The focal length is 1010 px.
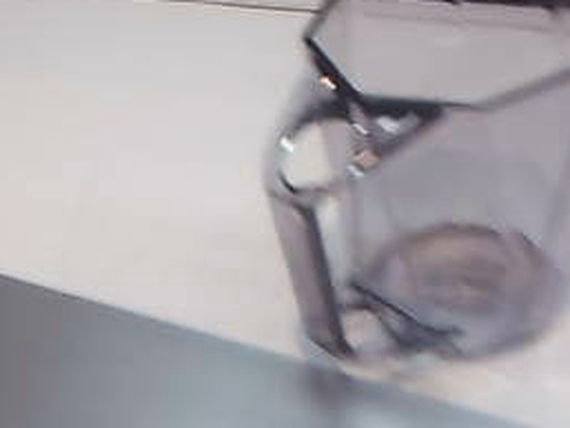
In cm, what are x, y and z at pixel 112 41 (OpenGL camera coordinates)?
(-8.4, 8.4, -49.9)

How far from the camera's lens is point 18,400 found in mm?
308

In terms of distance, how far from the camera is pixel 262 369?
306mm

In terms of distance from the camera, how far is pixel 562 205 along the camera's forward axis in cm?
29.5

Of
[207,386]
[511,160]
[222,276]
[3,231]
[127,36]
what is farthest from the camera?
[127,36]

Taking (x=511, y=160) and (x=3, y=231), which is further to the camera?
(x=3, y=231)

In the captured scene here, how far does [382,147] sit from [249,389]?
0.088 meters

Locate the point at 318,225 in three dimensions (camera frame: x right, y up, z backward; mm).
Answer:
(9, -3, -270)

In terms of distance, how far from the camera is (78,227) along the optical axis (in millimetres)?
400

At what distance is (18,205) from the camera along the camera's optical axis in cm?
41.6

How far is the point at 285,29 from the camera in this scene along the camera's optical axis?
1.583 ft

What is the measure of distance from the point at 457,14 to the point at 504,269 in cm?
7.5

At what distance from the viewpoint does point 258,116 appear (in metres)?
0.437

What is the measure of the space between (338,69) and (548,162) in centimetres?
5.9

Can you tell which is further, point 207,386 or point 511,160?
point 207,386

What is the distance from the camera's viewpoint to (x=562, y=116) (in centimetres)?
26.8

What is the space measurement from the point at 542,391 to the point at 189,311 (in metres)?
0.120

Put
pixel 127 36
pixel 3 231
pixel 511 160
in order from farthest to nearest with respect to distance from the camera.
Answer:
1. pixel 127 36
2. pixel 3 231
3. pixel 511 160

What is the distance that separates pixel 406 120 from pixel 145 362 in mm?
115

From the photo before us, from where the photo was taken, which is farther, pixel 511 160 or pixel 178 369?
pixel 178 369

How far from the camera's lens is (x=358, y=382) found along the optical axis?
29.8 centimetres

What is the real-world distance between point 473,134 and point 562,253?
76mm

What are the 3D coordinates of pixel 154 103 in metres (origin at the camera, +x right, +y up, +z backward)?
(-0.058, 0.049, -0.455)
